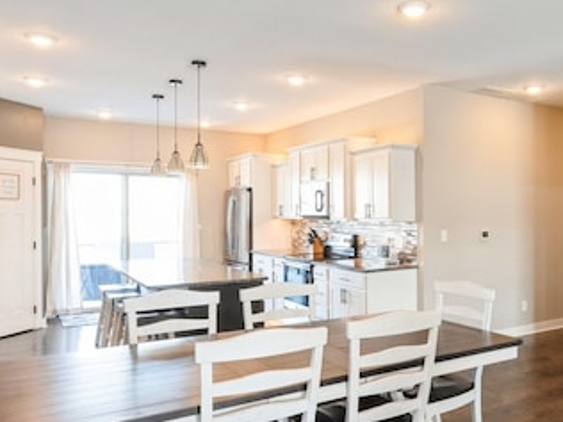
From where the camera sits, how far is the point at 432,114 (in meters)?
5.21

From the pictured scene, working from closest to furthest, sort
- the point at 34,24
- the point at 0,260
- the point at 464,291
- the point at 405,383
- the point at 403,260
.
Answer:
1. the point at 405,383
2. the point at 464,291
3. the point at 34,24
4. the point at 403,260
5. the point at 0,260

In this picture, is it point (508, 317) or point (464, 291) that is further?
point (508, 317)

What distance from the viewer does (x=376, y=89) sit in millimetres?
5434

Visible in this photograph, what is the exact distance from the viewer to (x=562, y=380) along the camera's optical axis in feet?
13.6

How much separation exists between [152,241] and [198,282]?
4453mm

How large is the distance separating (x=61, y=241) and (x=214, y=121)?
8.24 feet

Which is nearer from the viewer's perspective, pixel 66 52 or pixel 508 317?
pixel 66 52

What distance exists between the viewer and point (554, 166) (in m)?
5.94

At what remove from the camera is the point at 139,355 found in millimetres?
2603

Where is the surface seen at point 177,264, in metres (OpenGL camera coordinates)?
(-0.99, -0.53, -5.73)

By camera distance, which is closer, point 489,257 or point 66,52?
point 66,52

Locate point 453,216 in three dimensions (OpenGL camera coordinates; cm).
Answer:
(178, -6, -533)

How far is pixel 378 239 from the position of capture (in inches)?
236

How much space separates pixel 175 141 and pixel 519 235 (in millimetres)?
5153

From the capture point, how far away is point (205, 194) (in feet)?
28.4

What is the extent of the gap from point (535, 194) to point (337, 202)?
7.51ft

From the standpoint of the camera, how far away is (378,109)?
19.2ft

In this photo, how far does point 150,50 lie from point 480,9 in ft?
8.37

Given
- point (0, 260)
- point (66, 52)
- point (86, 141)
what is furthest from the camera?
point (86, 141)

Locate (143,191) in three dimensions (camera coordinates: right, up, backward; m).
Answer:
(-1.94, 0.30, -8.46)

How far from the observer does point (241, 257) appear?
25.8 ft

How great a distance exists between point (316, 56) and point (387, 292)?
2.29 meters
